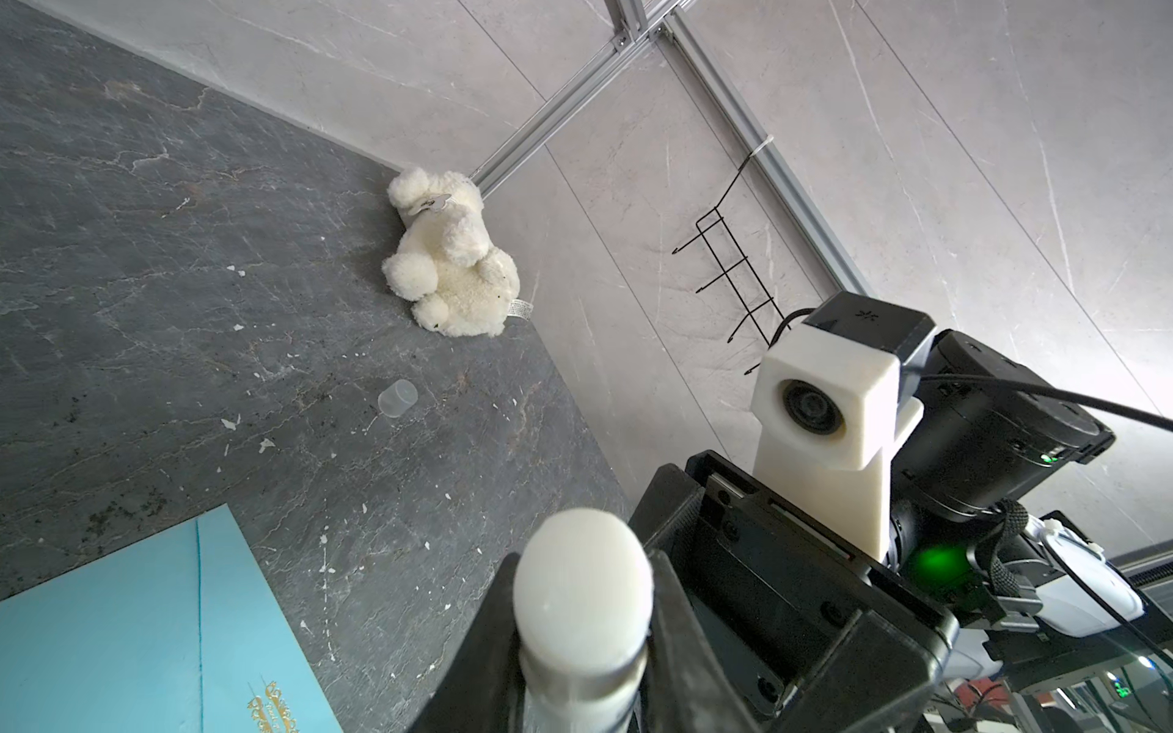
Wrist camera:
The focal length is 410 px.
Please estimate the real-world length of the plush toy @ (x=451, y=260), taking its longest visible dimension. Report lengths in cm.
Roughly 21.0 cm.

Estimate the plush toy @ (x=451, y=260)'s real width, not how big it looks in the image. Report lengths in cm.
Roughly 13.1 cm.

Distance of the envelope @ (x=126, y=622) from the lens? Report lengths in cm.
Roughly 19.2 cm.

